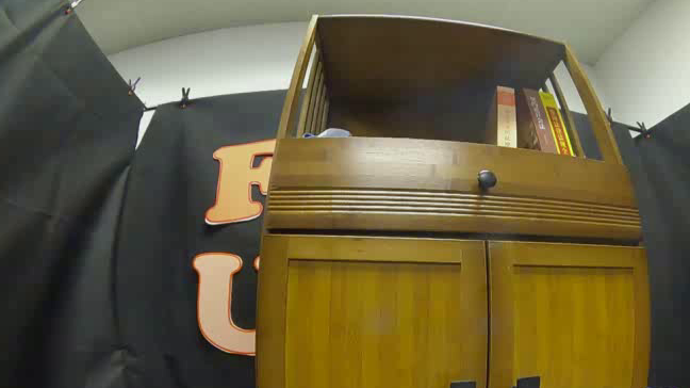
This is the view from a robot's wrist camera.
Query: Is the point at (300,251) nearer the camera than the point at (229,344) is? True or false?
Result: True.
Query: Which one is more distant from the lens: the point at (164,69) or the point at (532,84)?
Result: point at (164,69)
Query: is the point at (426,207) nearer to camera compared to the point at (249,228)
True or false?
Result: True.
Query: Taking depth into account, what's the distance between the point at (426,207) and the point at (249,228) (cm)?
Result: 64.2
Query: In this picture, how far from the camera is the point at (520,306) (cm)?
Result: 36.0
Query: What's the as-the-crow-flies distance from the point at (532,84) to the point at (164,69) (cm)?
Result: 242.2
